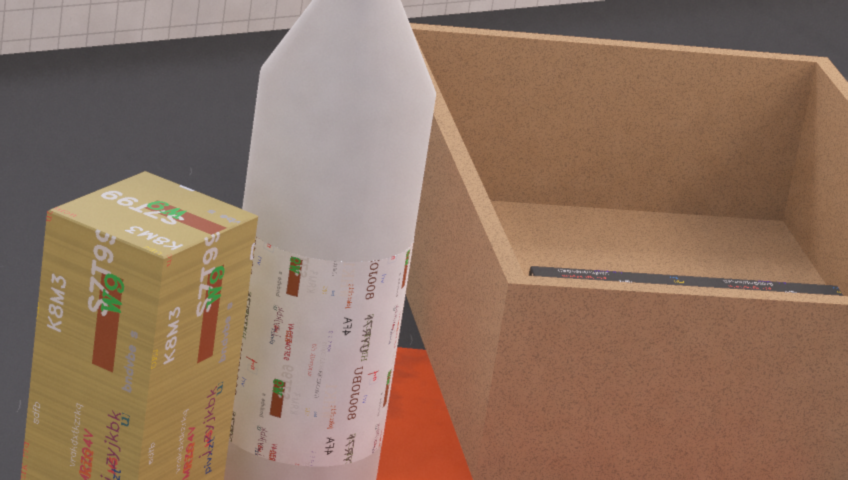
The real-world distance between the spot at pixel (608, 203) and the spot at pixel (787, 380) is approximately 0.39 metres.
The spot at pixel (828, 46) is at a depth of 2.30 metres.
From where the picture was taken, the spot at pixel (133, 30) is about 2.07 metres away.
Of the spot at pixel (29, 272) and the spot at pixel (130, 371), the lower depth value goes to the spot at pixel (130, 371).
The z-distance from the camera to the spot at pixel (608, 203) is 1.90 metres.
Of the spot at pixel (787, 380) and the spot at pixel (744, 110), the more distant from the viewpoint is the spot at pixel (744, 110).
